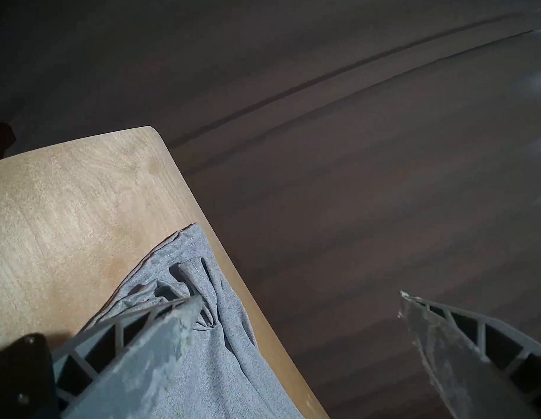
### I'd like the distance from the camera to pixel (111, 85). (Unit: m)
0.811 m or so.

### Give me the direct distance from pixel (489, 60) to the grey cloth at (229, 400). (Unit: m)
The distance is about 1.130 m.

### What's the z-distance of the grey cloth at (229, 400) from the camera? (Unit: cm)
It's about 24.1 cm away.

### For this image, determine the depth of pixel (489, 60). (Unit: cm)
Around 77.8 cm.

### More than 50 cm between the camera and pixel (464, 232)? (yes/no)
yes

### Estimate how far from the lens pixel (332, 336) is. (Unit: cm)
109.7 cm or so.

